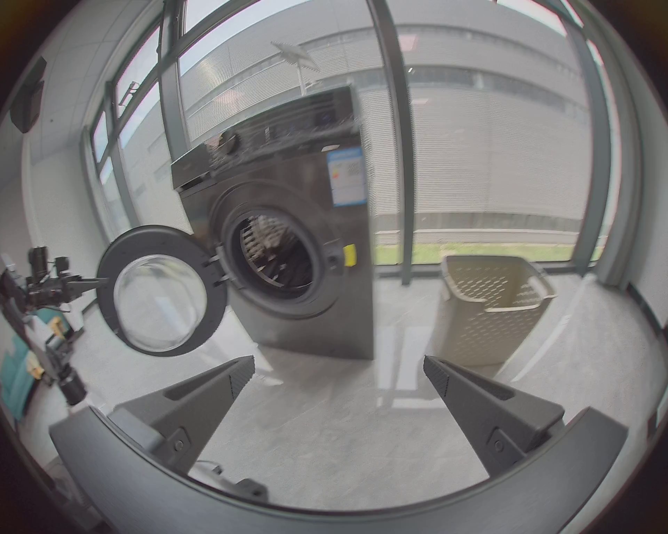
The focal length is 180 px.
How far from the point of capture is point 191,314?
1.596 ft

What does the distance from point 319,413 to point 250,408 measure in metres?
0.265

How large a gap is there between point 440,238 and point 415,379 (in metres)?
0.761

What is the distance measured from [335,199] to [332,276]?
0.204 metres

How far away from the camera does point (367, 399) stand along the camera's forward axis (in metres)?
0.529

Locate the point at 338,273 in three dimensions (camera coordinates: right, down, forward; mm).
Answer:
(11, 18, 465)

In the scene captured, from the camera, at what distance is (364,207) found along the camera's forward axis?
360mm

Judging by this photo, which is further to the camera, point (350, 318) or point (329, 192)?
point (350, 318)

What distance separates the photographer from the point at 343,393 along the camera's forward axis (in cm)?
56.4

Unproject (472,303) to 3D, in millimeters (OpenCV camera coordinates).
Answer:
(360, 96, 397)

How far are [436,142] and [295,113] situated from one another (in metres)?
0.738

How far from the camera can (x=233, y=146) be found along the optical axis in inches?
13.06

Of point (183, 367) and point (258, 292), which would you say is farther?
point (183, 367)

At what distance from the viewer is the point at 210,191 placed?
0.411 meters

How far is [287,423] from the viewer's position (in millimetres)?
482

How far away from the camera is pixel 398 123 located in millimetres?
620

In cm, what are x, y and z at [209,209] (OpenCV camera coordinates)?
(-36.0, -16.6, 44.5)

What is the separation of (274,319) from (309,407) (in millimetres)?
341

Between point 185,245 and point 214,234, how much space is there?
0.092 metres

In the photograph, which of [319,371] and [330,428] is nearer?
[330,428]

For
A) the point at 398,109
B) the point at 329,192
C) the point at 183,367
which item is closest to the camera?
the point at 329,192

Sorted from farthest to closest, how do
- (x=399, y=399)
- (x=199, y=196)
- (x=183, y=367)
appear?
(x=183, y=367) > (x=399, y=399) > (x=199, y=196)

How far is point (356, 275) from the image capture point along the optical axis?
453mm
